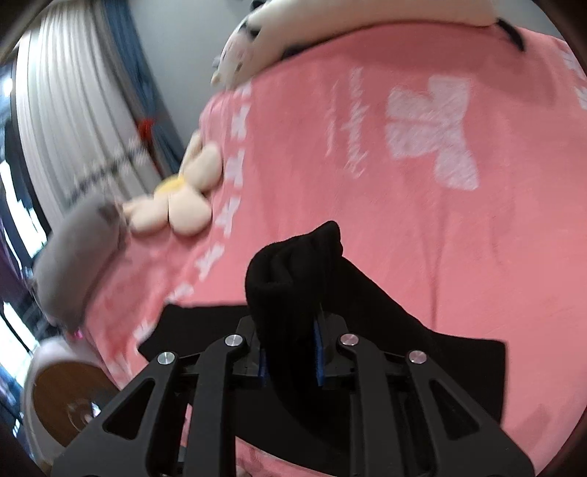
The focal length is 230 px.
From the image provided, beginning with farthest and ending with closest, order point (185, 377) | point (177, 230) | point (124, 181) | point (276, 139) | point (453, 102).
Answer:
point (124, 181)
point (177, 230)
point (276, 139)
point (453, 102)
point (185, 377)

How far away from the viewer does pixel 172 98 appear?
0.921 metres

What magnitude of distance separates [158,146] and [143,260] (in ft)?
2.200

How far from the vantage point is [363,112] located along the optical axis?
17.65 inches

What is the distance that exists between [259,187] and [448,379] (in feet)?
1.935

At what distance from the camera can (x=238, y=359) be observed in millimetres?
75

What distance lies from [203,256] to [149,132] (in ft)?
2.517

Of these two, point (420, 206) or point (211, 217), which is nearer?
point (420, 206)

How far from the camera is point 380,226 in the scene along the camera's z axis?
0.420 meters

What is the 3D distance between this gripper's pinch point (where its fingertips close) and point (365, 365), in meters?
0.069

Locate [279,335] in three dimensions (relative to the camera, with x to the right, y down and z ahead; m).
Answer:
(-0.005, 0.037, 0.083)

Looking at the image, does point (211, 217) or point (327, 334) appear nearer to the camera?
point (327, 334)

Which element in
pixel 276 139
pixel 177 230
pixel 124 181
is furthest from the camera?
pixel 124 181

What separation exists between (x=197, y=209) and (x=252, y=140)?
28.7 cm

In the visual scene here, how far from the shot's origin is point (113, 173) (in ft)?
2.579

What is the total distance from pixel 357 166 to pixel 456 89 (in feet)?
1.057

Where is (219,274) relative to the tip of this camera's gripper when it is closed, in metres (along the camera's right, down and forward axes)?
(-0.186, 0.052, 0.432)

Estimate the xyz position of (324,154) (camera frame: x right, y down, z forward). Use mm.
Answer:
(75, -198, 496)

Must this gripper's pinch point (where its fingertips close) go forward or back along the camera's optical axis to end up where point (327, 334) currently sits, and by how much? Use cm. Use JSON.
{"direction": "back", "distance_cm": 4.3}

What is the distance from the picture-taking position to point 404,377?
61 millimetres

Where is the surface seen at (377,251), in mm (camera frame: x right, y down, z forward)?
(161, 22, 404)

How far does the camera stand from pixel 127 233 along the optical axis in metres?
0.596

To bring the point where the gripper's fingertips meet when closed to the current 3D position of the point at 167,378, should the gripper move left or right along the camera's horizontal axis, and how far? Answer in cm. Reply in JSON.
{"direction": "left", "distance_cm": 4.1}

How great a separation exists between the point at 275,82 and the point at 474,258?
25.88 inches

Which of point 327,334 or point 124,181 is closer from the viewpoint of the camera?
point 327,334

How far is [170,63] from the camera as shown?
2.568 ft

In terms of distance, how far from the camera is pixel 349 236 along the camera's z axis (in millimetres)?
444
